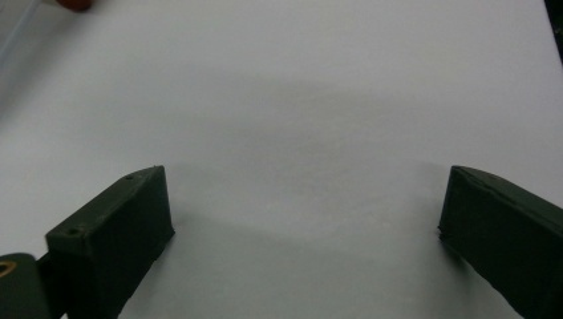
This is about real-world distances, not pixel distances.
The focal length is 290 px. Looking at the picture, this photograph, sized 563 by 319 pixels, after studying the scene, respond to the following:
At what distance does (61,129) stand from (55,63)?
4.0 cm

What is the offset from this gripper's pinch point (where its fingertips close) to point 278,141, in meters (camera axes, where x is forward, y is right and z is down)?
(0.003, -0.010, -0.016)

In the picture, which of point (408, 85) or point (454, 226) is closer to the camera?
point (454, 226)

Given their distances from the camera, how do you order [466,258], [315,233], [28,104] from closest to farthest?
[466,258]
[315,233]
[28,104]

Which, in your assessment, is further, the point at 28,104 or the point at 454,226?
the point at 28,104

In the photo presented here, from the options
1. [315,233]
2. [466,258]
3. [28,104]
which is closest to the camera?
[466,258]

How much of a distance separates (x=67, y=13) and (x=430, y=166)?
19.1cm

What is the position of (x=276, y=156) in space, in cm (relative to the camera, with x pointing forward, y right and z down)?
(11.3, -0.1, -0.2)

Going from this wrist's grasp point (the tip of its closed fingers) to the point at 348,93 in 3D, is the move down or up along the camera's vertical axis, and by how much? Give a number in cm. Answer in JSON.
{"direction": "up", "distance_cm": 3.7}

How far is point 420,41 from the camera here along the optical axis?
0.14 m

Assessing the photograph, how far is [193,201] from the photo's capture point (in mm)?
104

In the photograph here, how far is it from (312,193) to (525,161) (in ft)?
0.26

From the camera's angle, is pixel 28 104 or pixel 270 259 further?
pixel 28 104

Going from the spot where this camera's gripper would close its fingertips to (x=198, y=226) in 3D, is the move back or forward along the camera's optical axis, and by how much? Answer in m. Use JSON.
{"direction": "back", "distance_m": 0.018}

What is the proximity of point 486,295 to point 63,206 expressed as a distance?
139mm

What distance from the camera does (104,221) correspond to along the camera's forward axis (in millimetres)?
60

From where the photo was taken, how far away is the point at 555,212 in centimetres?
6.3

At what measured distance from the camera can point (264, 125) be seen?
0.12 m

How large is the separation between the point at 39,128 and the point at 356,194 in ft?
0.43

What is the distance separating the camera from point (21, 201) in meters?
0.10

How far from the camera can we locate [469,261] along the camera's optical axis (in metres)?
0.08

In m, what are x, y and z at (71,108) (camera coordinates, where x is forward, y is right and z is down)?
(0.123, -0.090, -0.022)

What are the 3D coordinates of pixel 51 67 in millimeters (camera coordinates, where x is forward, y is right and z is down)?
(134, -107, -44)

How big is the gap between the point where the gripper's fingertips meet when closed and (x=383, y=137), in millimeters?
37

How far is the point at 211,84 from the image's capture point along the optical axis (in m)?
0.13

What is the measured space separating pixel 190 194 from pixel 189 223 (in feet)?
0.04

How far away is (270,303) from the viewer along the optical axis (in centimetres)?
9.0
